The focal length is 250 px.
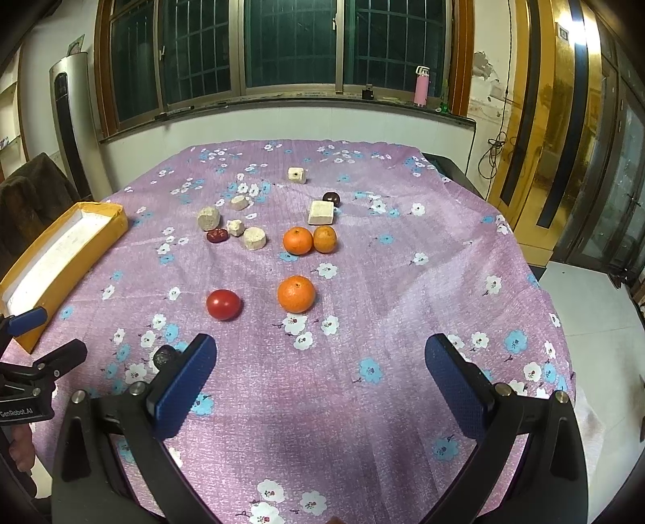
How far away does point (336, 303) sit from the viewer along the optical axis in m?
0.243

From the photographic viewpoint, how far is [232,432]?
14.5 cm

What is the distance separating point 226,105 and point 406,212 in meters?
1.367

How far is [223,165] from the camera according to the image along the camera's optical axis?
55.7 centimetres

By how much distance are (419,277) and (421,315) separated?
47 millimetres

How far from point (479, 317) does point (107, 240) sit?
1.774ft

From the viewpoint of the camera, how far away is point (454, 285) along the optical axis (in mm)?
255

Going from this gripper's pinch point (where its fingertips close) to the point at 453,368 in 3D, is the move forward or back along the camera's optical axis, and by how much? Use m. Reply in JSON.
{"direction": "back", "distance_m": 0.053}

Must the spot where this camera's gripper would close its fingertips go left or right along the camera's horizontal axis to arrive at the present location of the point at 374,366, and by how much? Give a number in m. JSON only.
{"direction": "right", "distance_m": 0.045}

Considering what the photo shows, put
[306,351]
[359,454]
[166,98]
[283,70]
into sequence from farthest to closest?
[166,98] → [283,70] → [306,351] → [359,454]

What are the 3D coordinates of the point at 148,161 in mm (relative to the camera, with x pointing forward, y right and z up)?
(1435, -1310, 799)

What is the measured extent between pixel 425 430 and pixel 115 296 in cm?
36.8

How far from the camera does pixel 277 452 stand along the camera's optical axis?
136 mm

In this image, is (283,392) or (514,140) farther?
(514,140)

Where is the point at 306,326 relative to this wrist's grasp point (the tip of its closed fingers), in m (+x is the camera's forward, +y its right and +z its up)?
(0.093, -0.013, -0.020)

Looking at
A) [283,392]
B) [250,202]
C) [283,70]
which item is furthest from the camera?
[283,70]

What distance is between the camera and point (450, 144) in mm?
1141

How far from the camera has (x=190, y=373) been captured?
77 millimetres

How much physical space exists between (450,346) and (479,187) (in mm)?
1594

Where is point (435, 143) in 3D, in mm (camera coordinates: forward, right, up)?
(1162, 654, 685)

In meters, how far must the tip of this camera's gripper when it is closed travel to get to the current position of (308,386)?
0.076

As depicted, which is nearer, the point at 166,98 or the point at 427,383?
the point at 427,383

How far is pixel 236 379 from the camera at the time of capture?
180 mm

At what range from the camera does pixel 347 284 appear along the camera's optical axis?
0.263 m

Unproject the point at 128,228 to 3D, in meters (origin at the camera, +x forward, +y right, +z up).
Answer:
(0.356, -0.354, 0.069)

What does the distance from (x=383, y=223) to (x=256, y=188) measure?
9.01 inches

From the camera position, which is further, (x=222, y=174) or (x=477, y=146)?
(x=477, y=146)
